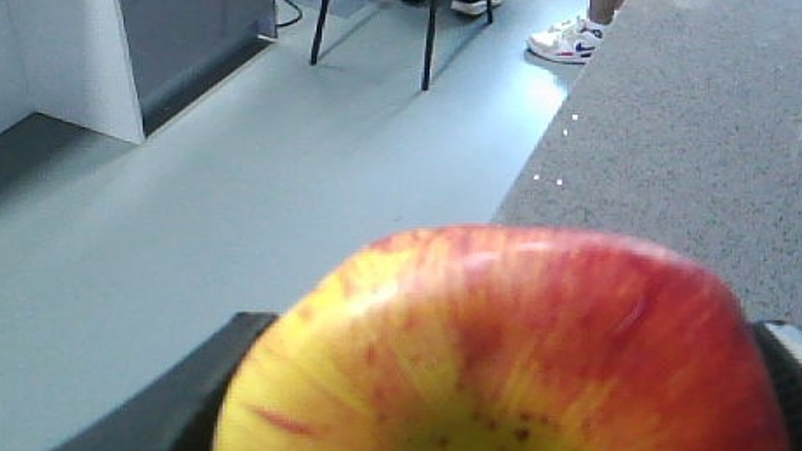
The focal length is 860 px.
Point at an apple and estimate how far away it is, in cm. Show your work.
Position in the image: (498, 417)
Edge pixels: (220, 417), (781, 417)
Size in pixels = 781 - 220 = 561 px
Physical size ~ 6.1 cm
Depth = focal length * physical size / size in pixels = 860 * 6.1 / 561 = 9.4 cm
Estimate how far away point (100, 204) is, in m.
2.002
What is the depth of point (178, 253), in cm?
190.0
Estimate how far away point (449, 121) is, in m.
2.436
